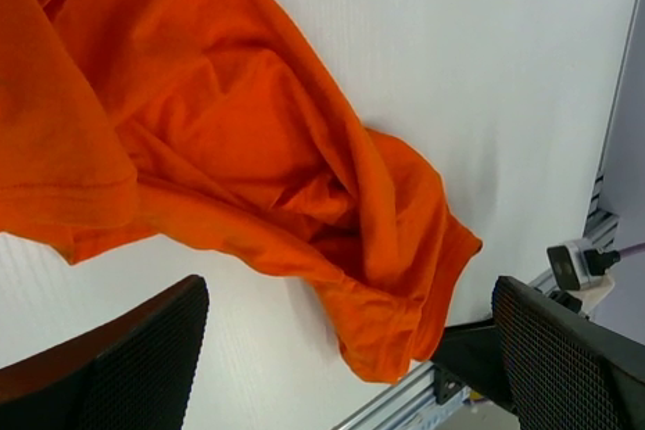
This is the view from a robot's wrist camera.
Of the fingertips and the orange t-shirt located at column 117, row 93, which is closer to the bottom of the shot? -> The fingertips.
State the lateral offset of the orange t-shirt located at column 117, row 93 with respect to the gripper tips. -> 10.6 centimetres left.
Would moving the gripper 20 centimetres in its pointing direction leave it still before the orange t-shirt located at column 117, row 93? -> No.
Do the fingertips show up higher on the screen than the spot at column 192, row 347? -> Yes.
